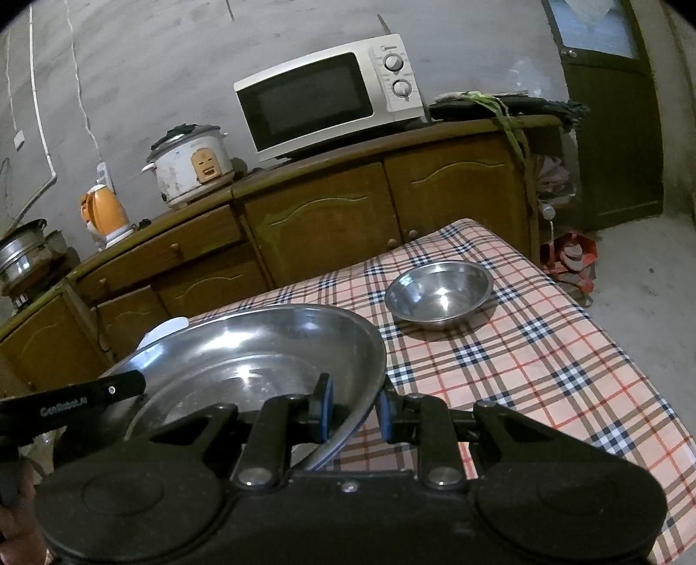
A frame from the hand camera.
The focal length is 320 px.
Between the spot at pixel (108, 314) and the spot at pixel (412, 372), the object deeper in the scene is the spot at pixel (108, 314).
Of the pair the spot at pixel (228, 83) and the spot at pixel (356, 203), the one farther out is the spot at pixel (228, 83).
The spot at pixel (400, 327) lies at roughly 20.1 inches from the camera.
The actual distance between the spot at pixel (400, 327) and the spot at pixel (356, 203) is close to 16.2 inches.
